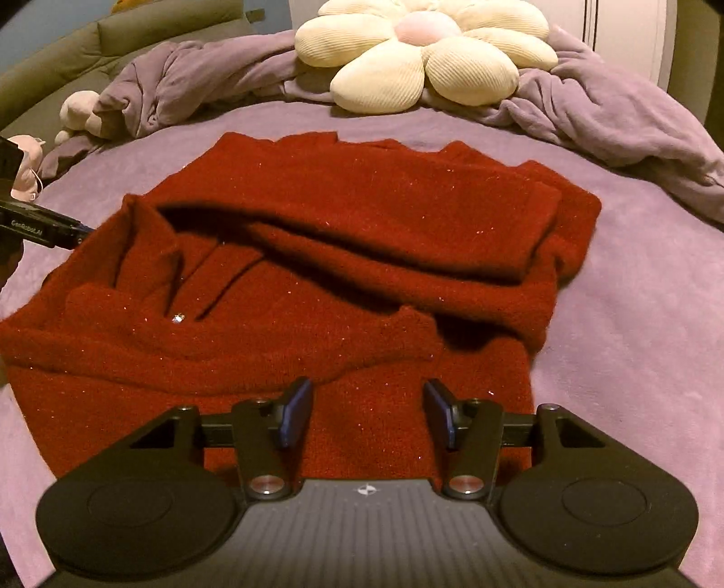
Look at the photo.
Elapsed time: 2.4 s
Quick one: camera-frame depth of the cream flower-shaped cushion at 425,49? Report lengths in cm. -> Roughly 48.3 centimeters.
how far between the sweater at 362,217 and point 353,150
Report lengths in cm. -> I'd say 10.2 centimeters.
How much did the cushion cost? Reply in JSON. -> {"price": null, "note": "can't tell from the photo"}
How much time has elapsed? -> 2.4 s
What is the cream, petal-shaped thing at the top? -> It is a flower-shaped cushion.
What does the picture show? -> A robot gripper faces a red garment lying partly folded on a mauve bed, with a cream cushion and soft toys behind it.
